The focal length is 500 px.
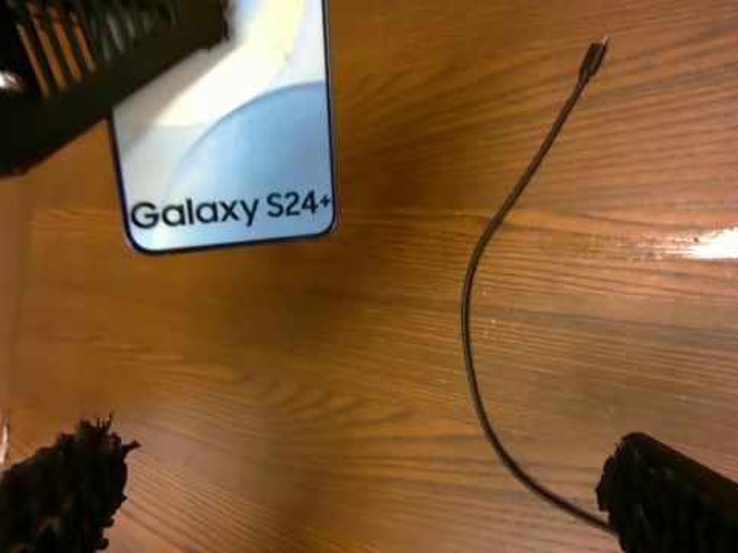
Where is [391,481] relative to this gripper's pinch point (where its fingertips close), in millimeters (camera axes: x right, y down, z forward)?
(17, 134, 313)

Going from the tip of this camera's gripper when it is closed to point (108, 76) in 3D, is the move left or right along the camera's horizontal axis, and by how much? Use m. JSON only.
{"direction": "left", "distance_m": 0.076}

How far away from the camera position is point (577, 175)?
34.9cm

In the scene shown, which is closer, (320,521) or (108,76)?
(108,76)

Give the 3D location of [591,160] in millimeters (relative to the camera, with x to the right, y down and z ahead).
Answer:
(155, -81, 345)

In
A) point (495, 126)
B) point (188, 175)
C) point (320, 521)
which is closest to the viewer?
point (188, 175)

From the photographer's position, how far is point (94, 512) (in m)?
0.085

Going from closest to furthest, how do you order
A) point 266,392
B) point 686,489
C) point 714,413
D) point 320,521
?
1. point 686,489
2. point 714,413
3. point 320,521
4. point 266,392

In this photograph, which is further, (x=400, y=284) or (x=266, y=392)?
(x=266, y=392)

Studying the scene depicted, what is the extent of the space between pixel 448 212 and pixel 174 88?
0.267m

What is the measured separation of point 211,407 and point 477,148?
0.367 meters

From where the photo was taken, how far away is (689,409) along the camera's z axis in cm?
30.5

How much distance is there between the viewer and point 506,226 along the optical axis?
37.3 centimetres

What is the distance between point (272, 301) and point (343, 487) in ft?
0.597

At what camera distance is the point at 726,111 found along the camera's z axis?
30.6 cm

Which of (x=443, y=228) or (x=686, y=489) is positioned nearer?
(x=686, y=489)

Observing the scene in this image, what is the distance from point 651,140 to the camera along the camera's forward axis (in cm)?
32.6

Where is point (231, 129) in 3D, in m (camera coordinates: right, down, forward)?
(-0.047, -0.051, 0.172)

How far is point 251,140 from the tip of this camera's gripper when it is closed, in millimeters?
122

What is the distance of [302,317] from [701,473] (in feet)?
1.338

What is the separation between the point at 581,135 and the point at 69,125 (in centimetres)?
32.0

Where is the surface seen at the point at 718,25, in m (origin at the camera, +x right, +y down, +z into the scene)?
(0.223, -0.160, 0.311)

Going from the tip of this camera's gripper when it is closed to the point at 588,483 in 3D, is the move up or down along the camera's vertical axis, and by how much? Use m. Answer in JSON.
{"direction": "down", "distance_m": 0.105}

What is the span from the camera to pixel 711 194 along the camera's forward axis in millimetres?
307

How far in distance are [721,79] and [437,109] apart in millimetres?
195

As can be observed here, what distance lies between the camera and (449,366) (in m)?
0.389

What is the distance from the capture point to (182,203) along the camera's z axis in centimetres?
17.1
